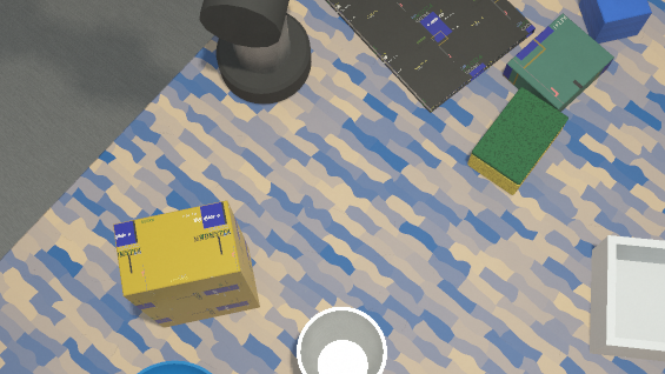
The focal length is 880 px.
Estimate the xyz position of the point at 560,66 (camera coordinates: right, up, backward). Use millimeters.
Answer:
(239, 126, -930)

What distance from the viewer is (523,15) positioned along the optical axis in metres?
0.970

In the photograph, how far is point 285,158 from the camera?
93.5cm

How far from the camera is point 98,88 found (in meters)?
1.668

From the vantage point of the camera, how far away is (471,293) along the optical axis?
88.6 centimetres

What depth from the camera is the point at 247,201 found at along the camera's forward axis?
92.1 centimetres

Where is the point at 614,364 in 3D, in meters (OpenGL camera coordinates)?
(0.275, -0.173, -0.862)

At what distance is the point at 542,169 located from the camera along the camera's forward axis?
0.926m

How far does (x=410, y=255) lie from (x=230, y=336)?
20.1 centimetres

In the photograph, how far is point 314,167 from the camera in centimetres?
93.1

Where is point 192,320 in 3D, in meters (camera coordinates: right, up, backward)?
(-0.141, -0.134, -0.875)

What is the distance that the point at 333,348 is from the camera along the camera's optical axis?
2.844 feet

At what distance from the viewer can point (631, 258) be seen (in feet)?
2.888
